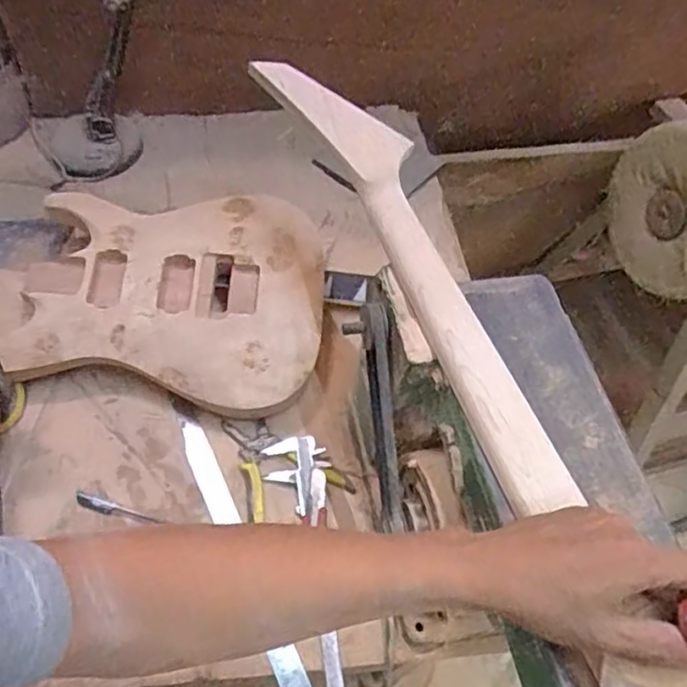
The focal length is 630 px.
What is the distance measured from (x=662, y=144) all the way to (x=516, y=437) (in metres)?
0.728

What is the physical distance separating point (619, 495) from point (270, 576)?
27.9cm

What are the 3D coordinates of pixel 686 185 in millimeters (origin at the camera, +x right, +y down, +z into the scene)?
(496, -230, 994)

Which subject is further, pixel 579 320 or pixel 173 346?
pixel 579 320

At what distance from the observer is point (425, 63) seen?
1126 mm

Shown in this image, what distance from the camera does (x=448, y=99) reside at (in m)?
1.187

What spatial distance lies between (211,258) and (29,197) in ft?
1.191

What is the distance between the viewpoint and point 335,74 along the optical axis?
44.39 inches

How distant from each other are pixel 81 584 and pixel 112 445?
43.8cm

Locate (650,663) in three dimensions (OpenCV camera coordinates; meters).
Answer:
(0.176, 0.186, 0.383)

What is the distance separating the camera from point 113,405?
0.767 metres

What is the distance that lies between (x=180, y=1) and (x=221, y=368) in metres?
0.515

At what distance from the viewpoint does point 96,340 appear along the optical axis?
72.7 cm

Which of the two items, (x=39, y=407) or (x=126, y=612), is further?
(x=39, y=407)

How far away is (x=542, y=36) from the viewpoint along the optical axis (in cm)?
111.8

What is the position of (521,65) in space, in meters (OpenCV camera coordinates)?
(0.305, -0.484, 1.165)

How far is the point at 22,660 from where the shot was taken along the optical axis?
0.895 feet

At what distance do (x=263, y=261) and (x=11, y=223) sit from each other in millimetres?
400

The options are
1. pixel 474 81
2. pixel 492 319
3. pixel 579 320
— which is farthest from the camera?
pixel 579 320

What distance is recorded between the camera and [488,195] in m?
1.315

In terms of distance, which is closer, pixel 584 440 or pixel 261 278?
pixel 584 440

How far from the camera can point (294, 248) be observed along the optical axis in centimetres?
84.3

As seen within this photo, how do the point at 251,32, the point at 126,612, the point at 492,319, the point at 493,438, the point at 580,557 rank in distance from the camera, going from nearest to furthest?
the point at 126,612 < the point at 580,557 < the point at 493,438 < the point at 492,319 < the point at 251,32
